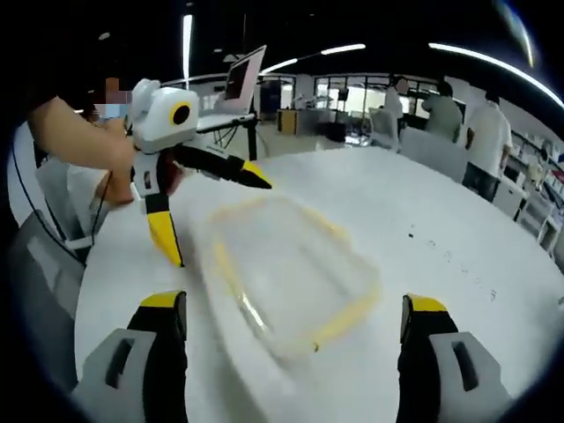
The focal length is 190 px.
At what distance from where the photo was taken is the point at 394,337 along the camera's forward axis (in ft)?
0.48

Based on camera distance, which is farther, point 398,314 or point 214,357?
point 398,314

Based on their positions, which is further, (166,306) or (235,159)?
(235,159)

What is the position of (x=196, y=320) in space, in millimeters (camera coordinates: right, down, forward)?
(-102, 116, 164)

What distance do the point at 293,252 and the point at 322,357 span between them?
14.9 centimetres

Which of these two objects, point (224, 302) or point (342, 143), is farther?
point (342, 143)

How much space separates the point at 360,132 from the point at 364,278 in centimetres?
466.6

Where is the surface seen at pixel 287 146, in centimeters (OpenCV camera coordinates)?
(-1.9, -129.5, 339.0)

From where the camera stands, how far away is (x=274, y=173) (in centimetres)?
50.9

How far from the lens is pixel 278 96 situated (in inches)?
186.90

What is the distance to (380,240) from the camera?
28.1cm

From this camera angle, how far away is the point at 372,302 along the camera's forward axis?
187 millimetres

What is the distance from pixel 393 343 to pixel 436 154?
109.7 centimetres

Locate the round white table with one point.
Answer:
[458, 229]

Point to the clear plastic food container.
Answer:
(296,272)

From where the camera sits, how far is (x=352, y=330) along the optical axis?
160mm

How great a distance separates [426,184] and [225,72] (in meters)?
5.80

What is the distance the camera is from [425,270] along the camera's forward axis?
8.63 inches

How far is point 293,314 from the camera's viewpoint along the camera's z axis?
0.594ft
